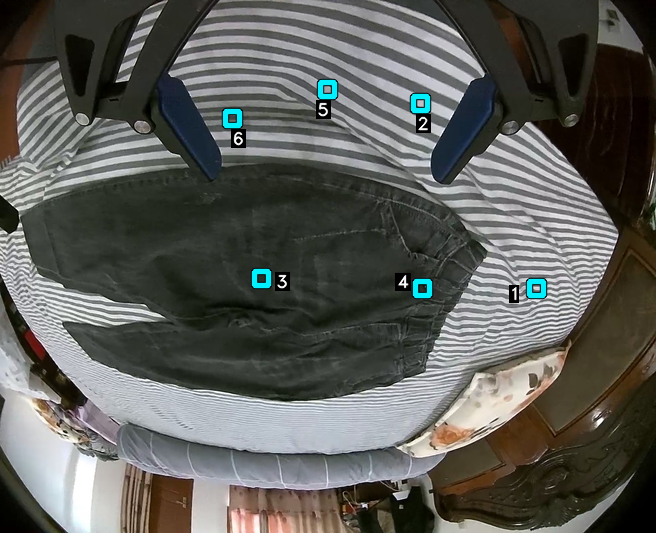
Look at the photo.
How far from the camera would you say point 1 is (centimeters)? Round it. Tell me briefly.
Point 1 sits 37cm from the camera.

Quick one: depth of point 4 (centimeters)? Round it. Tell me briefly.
The camera is separated from point 4 by 32cm.

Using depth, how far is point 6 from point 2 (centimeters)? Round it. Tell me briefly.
The 3D distance between point 6 and point 2 comes to 19cm.

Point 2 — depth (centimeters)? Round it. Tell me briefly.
Along the camera's viewing axis, point 2 is 17cm out.

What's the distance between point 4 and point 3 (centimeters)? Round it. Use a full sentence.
The direct distance between point 4 and point 3 works out to 21cm.

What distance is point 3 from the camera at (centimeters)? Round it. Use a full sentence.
From the look of it, point 3 is 31cm from the camera.

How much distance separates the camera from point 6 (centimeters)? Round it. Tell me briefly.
Point 6 lies at roughly 22cm from the camera.

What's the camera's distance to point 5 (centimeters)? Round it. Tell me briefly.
Point 5 appears at a camera distance of 20cm.

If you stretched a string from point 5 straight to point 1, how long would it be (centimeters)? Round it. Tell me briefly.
As the crow flies, point 5 to point 1 is 49cm.

